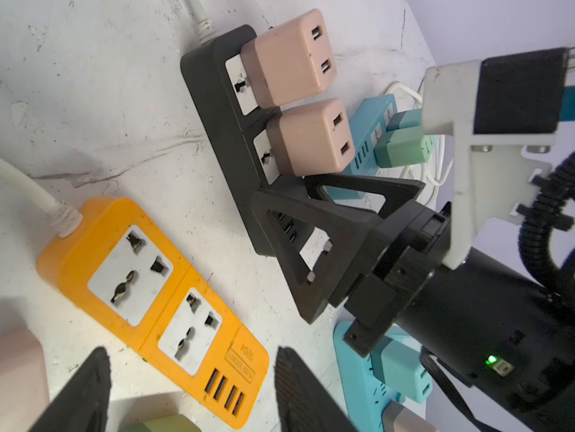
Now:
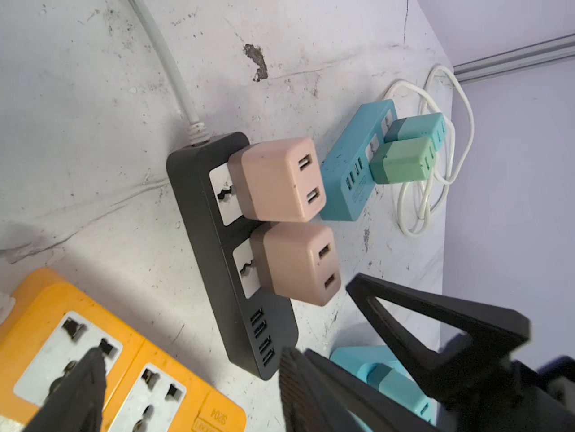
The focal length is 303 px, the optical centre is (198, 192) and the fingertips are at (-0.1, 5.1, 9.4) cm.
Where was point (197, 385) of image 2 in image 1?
[230, 318]
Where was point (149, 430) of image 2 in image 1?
[191, 350]
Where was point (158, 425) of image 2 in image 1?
[198, 347]
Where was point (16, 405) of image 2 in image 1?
[89, 299]
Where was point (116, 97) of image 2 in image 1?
[164, 55]
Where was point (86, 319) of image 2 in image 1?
[146, 235]
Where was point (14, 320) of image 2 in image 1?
[85, 228]
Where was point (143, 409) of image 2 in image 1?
[187, 329]
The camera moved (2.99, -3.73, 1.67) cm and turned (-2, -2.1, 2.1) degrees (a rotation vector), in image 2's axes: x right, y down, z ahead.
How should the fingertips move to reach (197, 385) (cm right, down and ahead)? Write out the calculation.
Same point in image 1: (230, 318)
Lens distortion: small
With the camera's turn undone = (230, 318) rotated by (2, 2.1, -2.1) degrees = (245, 305)
Shift in y = 305 − 385 = -80 px
Pixels from centre = 305 − 192 = 113 px
Depth = (focal length × move down − pixels from centre × move ahead) ÷ shift = (303 × (-3.73) − 113 × 1.67) ÷ (-80) = (-1130.19 − 188.71) ÷ (-80) = -1318.9 ÷ (-80) = 16.5 cm
Right of the camera ≈ 0.0 cm
Down from the camera ≈ 9.8 cm
Offset = (right, down, depth) − fingertips = (0.0, 9.8, 16.5) − (-0.1, 5.1, 9.4) = (0.1, 4.7, 7.1) cm
Would the fingertips close on that exact spot? no
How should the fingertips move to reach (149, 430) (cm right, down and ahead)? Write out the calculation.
Same point in image 1: (191, 350)
Lens distortion: small
With the camera's turn undone = (191, 350) rotated by (2, 2.1, -2.1) degrees = (208, 337)
Shift in y = 337 − 430 = -93 px
Pixels from centre = 337 − 192 = 145 px
Depth = (focal length × move down − pixels from centre × move ahead) ÷ shift = (303 × (-3.73) − 145 × 1.67) ÷ (-93) = (-1130.19 − 242.15) ÷ (-93) = -1372.34 ÷ (-93) = 14.8 cm
Right of the camera ≈ -2.4 cm
Down from the camera ≈ 10.9 cm
Offset = (right, down, depth) − fingertips = (-2.4, 10.9, 14.8) − (-0.1, 5.1, 9.4) = (-2.3, 5.8, 5.4) cm
Would the fingertips close on that exact spot? no
